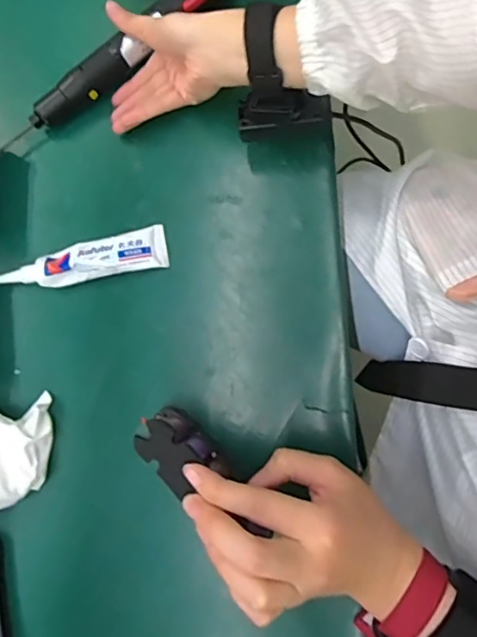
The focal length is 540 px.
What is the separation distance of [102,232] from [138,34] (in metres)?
0.179

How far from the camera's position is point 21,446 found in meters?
0.449

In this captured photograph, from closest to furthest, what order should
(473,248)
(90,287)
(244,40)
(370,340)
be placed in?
(244,40) → (473,248) → (90,287) → (370,340)

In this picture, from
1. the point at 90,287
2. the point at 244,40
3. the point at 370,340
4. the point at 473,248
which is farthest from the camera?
the point at 370,340

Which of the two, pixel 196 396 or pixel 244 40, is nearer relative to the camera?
pixel 244 40

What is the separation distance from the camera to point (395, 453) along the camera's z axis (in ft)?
1.743

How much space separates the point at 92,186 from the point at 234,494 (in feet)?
0.963

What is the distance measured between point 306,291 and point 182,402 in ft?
0.461

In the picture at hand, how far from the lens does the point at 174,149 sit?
18.90 inches

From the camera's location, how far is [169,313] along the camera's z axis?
47.2 cm

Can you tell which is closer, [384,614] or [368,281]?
[384,614]

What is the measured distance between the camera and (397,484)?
1.788 ft

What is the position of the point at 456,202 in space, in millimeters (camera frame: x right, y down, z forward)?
(195, -104, 465)

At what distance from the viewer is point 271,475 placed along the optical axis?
1.241 ft

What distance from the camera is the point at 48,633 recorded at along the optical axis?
1.548 ft

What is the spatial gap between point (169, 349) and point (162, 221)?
11.1cm

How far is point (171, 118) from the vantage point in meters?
0.479

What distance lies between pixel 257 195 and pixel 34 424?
260 mm

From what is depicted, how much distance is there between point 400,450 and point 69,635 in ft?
1.012

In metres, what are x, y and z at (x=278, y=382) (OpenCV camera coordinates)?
(0.034, 0.048, 0.461)

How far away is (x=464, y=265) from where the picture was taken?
424 mm

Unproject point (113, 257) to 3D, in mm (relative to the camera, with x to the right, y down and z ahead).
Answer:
(-106, -55, 461)

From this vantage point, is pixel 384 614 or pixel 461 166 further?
pixel 461 166
